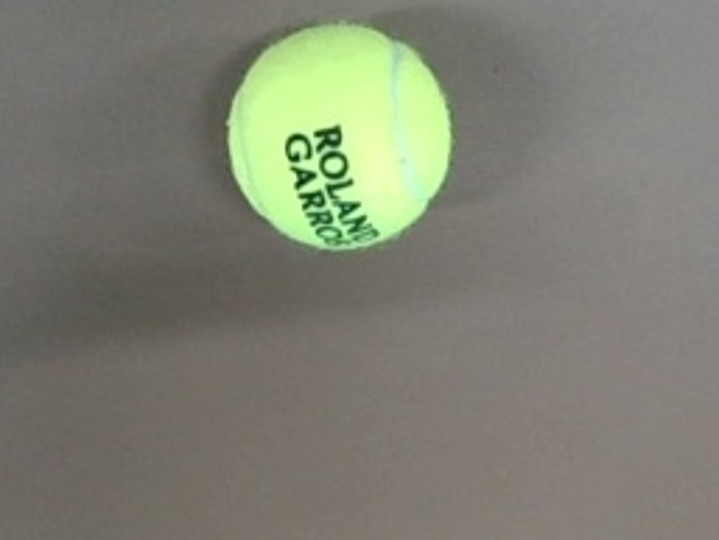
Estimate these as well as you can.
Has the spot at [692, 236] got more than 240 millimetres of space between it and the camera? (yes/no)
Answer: yes
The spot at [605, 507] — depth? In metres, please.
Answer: 0.436 metres
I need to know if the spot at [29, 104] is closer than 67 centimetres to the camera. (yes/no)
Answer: yes
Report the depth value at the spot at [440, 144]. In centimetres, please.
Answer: 33.1 centimetres
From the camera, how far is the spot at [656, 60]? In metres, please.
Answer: 0.357 metres
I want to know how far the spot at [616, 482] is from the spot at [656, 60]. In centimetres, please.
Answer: 17.1 centimetres
